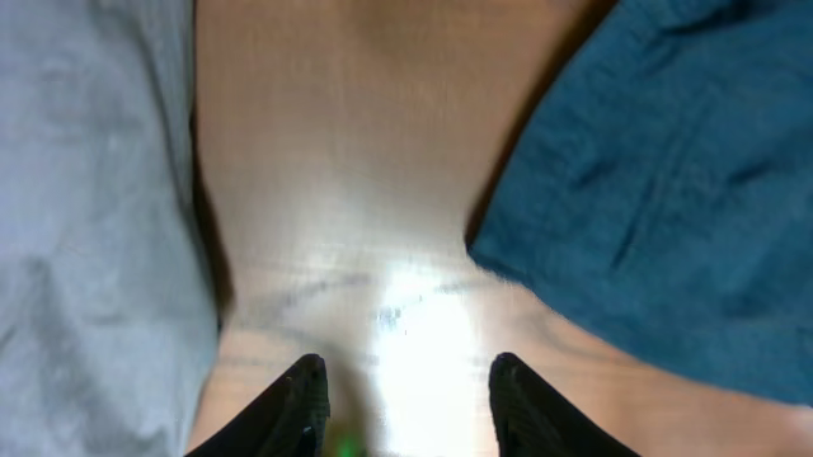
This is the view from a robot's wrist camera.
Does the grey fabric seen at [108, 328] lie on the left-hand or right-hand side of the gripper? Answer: left
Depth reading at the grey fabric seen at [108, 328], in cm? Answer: 25.4
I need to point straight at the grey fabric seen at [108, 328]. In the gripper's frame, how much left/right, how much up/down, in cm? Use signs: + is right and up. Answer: (-18.7, -9.5)
